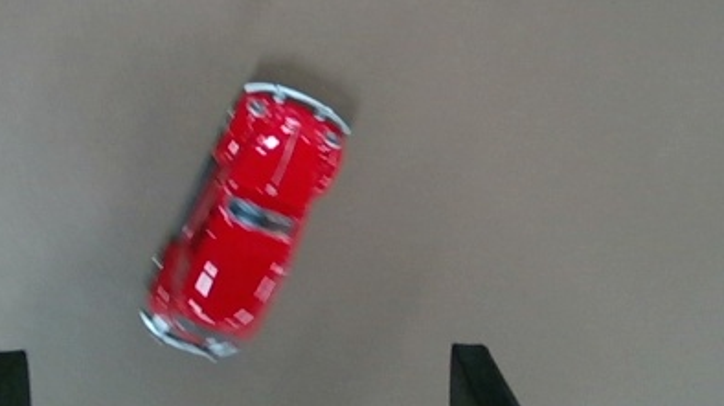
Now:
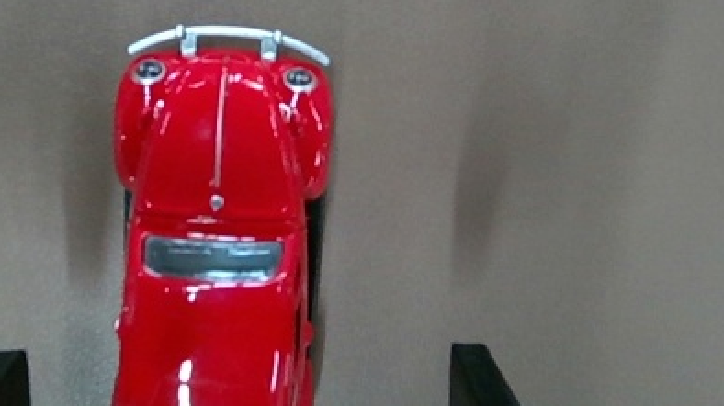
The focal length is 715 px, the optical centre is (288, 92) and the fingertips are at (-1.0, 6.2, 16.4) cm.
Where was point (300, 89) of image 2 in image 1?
[331, 145]
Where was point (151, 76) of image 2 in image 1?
[257, 110]
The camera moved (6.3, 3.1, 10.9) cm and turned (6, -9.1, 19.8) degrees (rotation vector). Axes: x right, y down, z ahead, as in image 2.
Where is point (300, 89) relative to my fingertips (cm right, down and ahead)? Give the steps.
Match in image 1: (331, 145)
Lens distortion: small
With the camera's turn undone = (331, 145) rotated by (-6, 9.1, -19.8) degrees = (475, 184)
Parallax in x = 475 - 300 = 175 px
Pixels from centre = 475 - 288 = 187 px
Depth = (focal length * move right - pixels from centre * move ahead) / parallax = (715 * 6.3 - 187 * 10.9) / 175 = (4504.5 - 2038.3) / 175 = 2466.2 / 175 = 14.1 cm
Right of the camera = (x - centre x) * depth / focal length = (300 - 288) * 14.1 / 715 = 0.2 cm
Down from the camera = (y - centre y) * depth / focal length = (89 - 92) * 14.1 / 715 = -0.1 cm
From the fingertips = (right, down, depth) - fingertips = (0.2, -0.1, 14.1) - (-1.0, 6.2, 16.4) = (1.2, -6.3, -2.3) cm
Would closing now pinch that exact spot? no
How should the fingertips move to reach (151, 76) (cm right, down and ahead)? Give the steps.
Match in image 1: (257, 110)
Lens distortion: small
With the camera's turn undone = (257, 110) rotated by (-6, 9.1, -19.8) degrees = (390, 174)
Parallax in x = 390 - 151 = 239 px
Pixels from centre = 390 - 288 = 102 px
Depth = (focal length * move right - pixels from centre * move ahead) / parallax = (715 * 6.3 - 102 * 10.9) / 239 = (4504.5 - 1111.8) / 239 = 3392.7 / 239 = 14.2 cm
Right of the camera = (x - centre x) * depth / focal length = (151 - 288) * 14.2 / 715 = -2.7 cm
Down from the camera = (y - centre y) * depth / focal length = (76 - 92) * 14.2 / 715 = -0.3 cm
From the fingertips = (right, down, depth) - fingertips = (-2.7, -0.3, 14.2) - (-1.0, 6.2, 16.4) = (-1.7, -6.5, -2.2) cm
Would closing now pinch that exact spot? no
